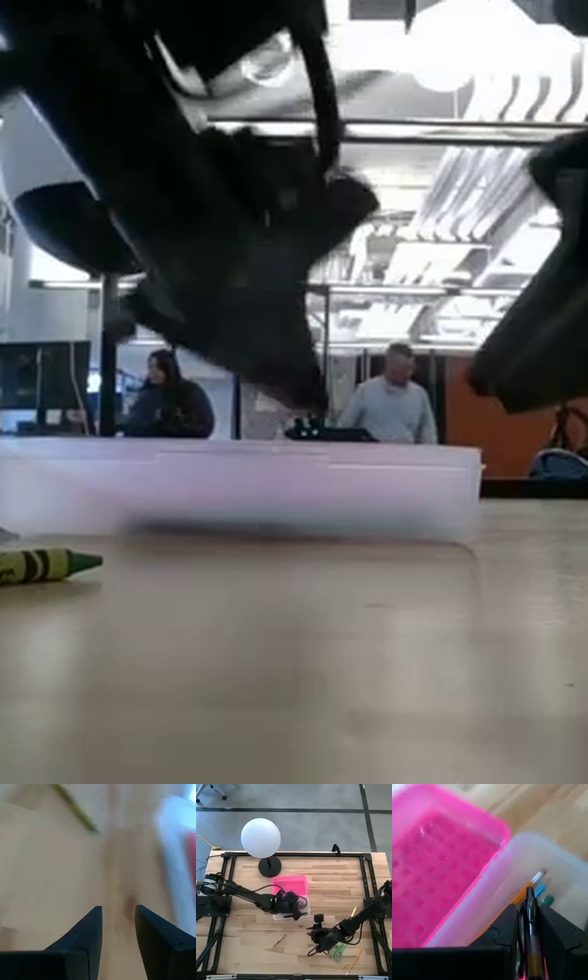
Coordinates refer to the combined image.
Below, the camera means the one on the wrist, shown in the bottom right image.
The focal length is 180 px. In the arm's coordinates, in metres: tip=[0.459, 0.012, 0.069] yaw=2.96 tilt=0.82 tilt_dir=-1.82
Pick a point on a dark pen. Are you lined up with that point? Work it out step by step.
Dark pen: at (531, 926)
Going straight down, the gripper lands at: (531, 914)
Error right in the picture ≈ -0.004 m
Error up in the picture ≈ -0.013 m
Picture right, in the arm's axes = (cos(yaw), sin(yaw)) = (cos(2.96), sin(2.96)) = (-0.984, 0.181)
Picture up, in the arm's axes = (-sin(yaw), cos(yaw)) = (-0.181, -0.984)
Move = error right * picture right + error up * picture up = -0.004 * (-0.984, 0.181) + (-0.013) * (-0.181, -0.984) = (0.006, 0.012) m
Target = tip + move = (0.459, 0.012) + (0.006, 0.012) = (0.465, 0.024) m
Length of the move = sqrt(0.006^2 + 0.012^2) = 0.013 m
Lined up (within 0.02 m)? 0.013 < 0.02, so yes
